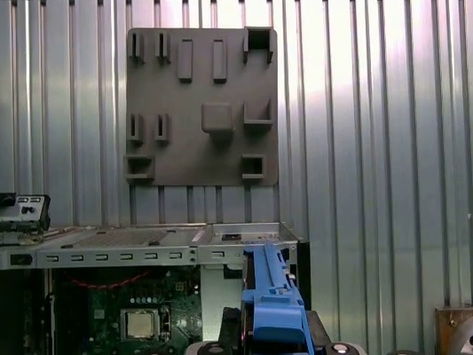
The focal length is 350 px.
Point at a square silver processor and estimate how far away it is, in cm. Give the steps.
Location: (138, 322)
Opposite edges: (121, 324), (159, 324)
Size in the image = 159 − 121 = 38 px
Actual size ≈ 5.0 cm
Distance from the camera = focal length × actual size ÷ size in the image = 350 × 5.0 ÷ 38 = 46.1 cm
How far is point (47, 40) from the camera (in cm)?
48.5
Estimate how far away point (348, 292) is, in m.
0.492
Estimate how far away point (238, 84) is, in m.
0.481
